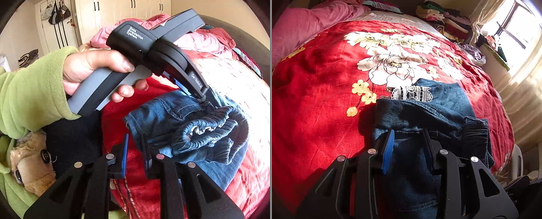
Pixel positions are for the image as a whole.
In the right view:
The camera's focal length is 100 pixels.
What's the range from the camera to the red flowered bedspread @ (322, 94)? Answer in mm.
124 millimetres, roughly.

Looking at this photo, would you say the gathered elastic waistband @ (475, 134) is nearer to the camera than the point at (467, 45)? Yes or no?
yes

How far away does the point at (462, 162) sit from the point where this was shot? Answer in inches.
2.7 inches, roughly.

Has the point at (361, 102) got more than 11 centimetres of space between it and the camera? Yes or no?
yes

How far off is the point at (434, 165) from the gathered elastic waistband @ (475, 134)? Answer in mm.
That's roughly 79 millimetres.

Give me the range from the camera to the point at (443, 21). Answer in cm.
That's 113.2 centimetres.

